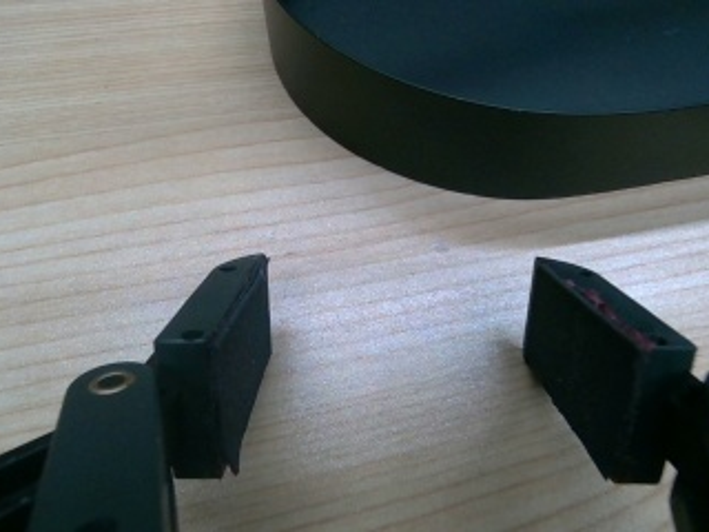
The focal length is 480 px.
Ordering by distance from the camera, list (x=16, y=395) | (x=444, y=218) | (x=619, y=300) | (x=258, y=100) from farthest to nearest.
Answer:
(x=258, y=100)
(x=444, y=218)
(x=16, y=395)
(x=619, y=300)

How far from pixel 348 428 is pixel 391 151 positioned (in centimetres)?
7.0

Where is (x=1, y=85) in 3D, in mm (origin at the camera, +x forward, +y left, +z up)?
(149, 111, 57)

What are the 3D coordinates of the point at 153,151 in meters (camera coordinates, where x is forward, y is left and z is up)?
(0.136, 0.057, 0.032)

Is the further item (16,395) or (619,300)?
(16,395)

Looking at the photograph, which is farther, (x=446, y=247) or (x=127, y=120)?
(x=127, y=120)

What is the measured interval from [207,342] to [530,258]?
85 mm

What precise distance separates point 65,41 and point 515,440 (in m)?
0.183

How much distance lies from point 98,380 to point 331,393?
5.1 cm

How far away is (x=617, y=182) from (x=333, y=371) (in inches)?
3.50

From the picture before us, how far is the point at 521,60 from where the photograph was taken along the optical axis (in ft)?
0.501

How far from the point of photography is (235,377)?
0.072 meters

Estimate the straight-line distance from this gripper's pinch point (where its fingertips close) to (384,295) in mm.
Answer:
2

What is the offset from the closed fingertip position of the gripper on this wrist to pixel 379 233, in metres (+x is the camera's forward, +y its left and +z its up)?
(0.009, 0.003, 0.016)

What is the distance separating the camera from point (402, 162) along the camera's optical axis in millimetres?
128

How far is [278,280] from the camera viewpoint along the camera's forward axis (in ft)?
0.379

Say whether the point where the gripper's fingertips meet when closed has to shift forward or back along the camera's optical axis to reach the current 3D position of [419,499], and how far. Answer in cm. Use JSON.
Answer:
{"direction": "back", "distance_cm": 2.2}

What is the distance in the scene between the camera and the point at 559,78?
0.488ft

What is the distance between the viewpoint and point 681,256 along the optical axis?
120mm

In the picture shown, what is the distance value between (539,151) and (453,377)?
2.20 inches

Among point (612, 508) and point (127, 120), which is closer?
point (612, 508)

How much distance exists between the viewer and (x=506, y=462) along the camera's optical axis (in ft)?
0.312

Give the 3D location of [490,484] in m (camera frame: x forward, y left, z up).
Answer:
(0.093, -0.027, -0.042)

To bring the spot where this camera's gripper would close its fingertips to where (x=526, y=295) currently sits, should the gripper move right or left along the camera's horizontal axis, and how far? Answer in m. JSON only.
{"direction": "right", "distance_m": 0.032}

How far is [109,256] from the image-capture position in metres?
0.118

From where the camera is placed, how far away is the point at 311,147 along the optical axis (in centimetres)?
13.7

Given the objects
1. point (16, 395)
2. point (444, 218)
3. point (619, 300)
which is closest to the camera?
point (619, 300)
